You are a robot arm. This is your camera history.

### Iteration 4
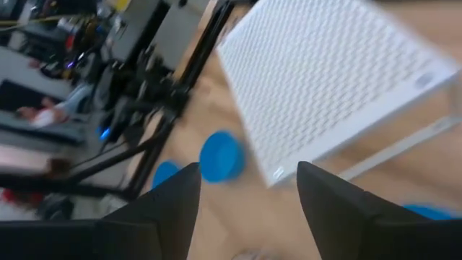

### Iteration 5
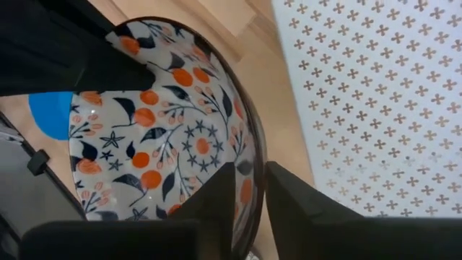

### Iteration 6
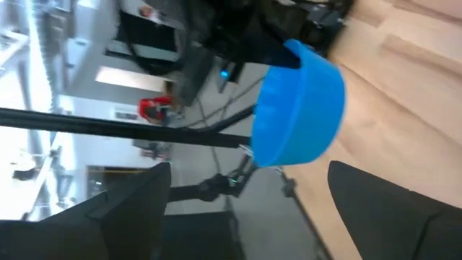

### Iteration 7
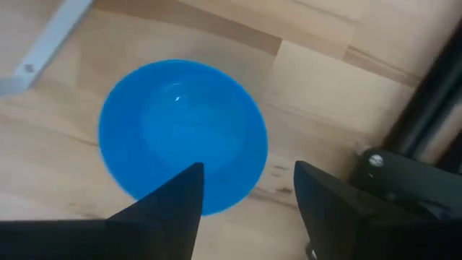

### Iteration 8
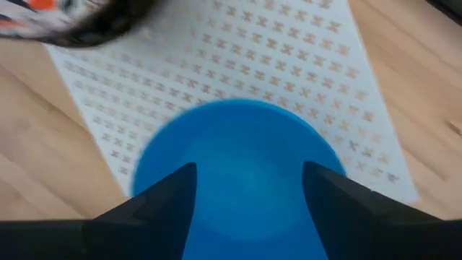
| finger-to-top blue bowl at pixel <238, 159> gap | 4.9 cm |
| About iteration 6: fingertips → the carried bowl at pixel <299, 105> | 7.9 cm |
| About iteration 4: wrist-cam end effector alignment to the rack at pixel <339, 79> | Right: 11.9 cm; up: 1.7 cm |
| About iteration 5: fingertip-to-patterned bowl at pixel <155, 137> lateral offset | Left: 6.0 cm |
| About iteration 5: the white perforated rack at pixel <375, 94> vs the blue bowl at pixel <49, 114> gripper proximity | The white perforated rack |
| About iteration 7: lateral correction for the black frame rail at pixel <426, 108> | Right |
